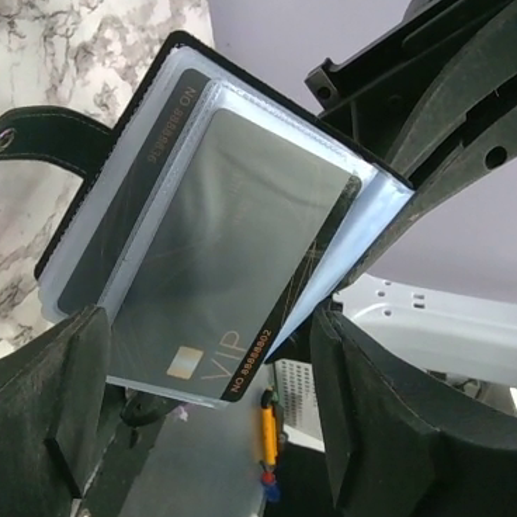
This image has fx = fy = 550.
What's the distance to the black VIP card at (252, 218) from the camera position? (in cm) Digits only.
16.1

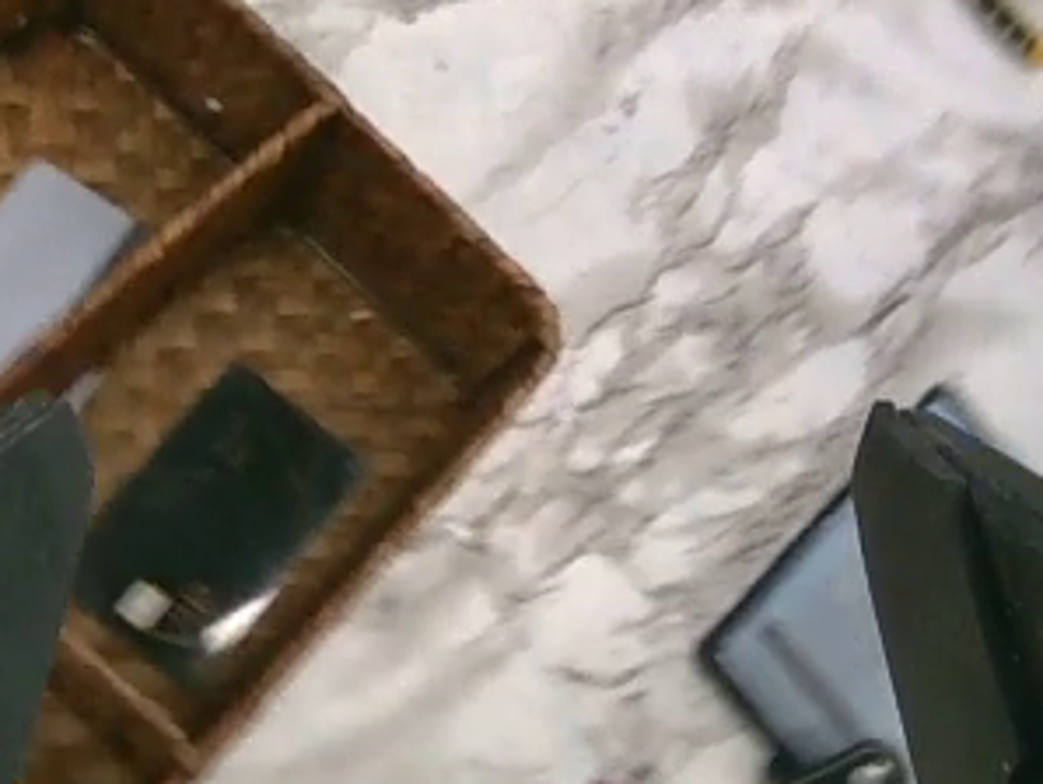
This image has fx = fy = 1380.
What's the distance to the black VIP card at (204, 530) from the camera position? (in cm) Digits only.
40.1

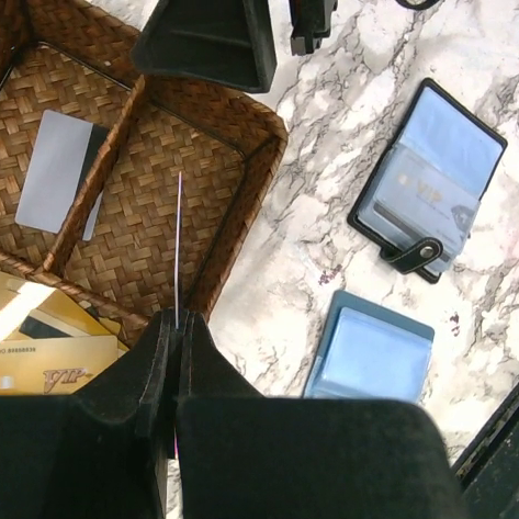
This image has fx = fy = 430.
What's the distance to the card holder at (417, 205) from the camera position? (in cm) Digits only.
36.1

